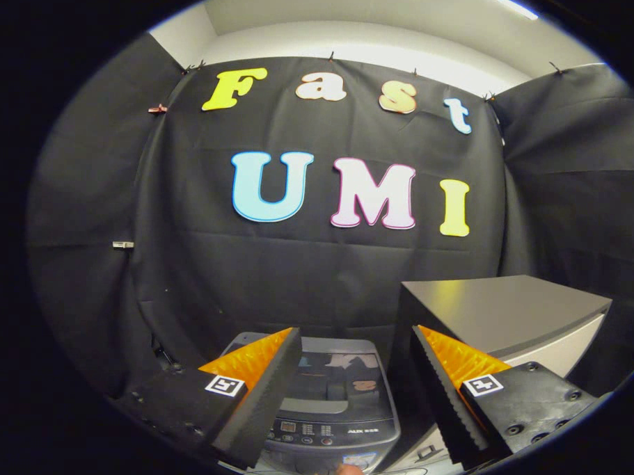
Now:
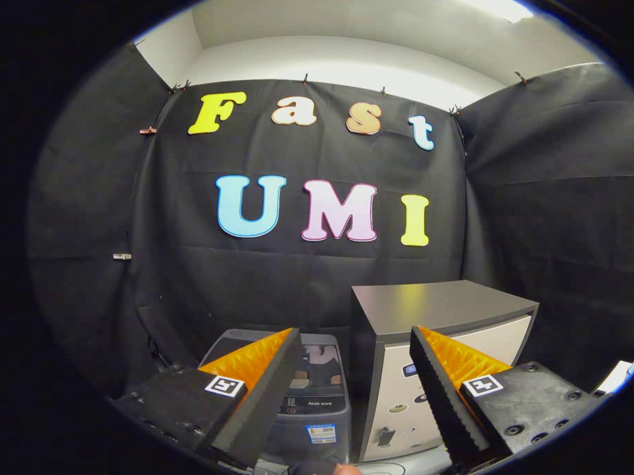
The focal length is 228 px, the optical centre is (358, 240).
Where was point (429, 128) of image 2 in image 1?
[465, 112]
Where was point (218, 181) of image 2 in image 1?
[235, 158]
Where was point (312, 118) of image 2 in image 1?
[341, 94]
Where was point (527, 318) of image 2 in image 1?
[600, 318]
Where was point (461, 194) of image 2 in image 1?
[501, 182]
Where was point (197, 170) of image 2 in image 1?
[211, 147]
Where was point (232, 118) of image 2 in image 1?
[252, 93]
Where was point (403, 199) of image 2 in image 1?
[443, 184]
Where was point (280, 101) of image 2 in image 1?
[305, 77]
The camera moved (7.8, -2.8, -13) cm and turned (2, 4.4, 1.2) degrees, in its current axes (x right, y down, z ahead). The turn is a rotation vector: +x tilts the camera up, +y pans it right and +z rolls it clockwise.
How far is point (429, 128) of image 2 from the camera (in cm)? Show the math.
Match in image 1: (465, 112)
Lens distortion: too large to triangulate
Depth by eye ~ 122.1 cm
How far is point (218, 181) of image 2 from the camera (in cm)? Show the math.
Match in image 1: (235, 158)
Lens distortion: too large to triangulate
Depth by eye ~ 85.3 cm
